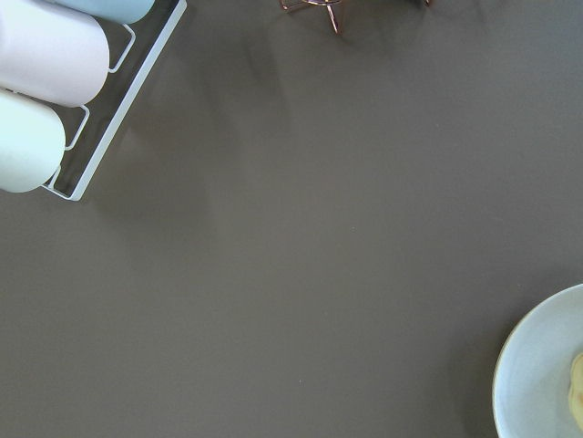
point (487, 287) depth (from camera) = 37.9 centimetres.
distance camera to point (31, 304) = 40.7 centimetres.
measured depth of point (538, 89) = 39.0 centimetres.
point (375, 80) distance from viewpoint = 40.1 centimetres.
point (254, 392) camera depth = 38.6 centimetres.
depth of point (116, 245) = 40.6 centimetres.
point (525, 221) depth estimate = 38.1 centimetres.
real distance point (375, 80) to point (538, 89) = 14.9 centimetres.
